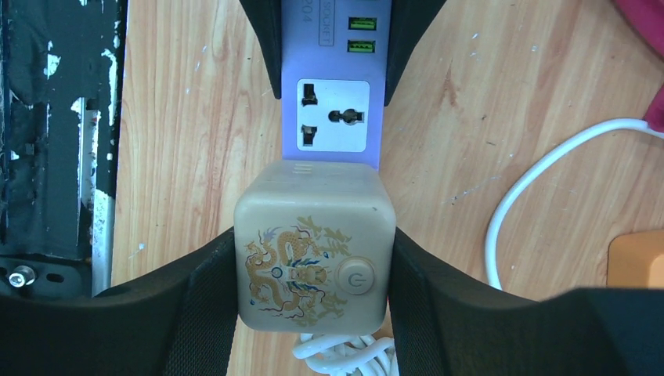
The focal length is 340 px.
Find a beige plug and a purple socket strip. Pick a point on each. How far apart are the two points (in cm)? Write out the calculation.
Beige plug: at (316, 218), depth ≈ 11.4 cm
Purple socket strip: at (316, 56), depth ≈ 15.2 cm
Offset in the image plane ≈ 7.0 cm
Depth offset = 15.2 − 11.4 = 3.8 cm
Distance = √(offset in the image plane² + depth offset²) = √(7.0² + 3.8²) = 8.0 cm
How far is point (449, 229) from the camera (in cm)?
24.0
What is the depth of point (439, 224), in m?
0.24
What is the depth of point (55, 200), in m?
0.22
